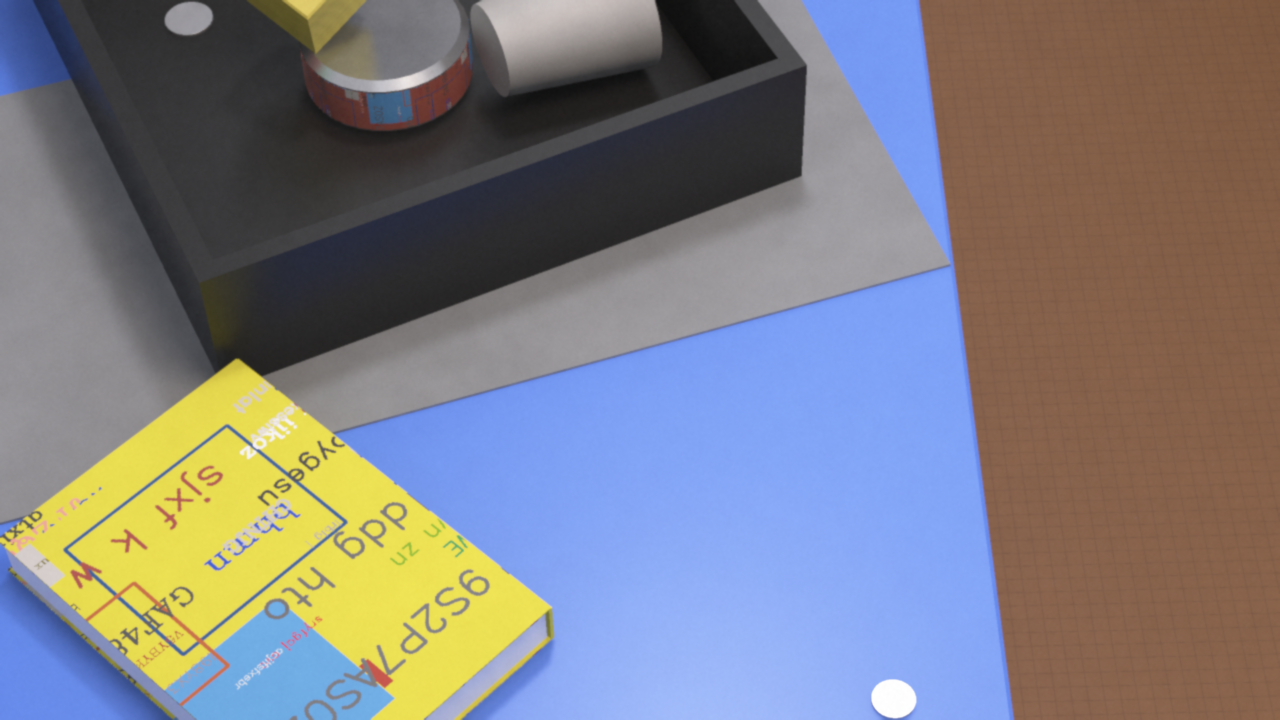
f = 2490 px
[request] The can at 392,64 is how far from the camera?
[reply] 48 inches
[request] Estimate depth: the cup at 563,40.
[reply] 48 inches
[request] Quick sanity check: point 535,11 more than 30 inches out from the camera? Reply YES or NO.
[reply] YES
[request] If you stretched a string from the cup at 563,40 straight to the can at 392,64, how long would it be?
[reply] 3 inches
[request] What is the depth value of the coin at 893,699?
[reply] 41 inches
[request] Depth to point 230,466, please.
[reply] 43 inches
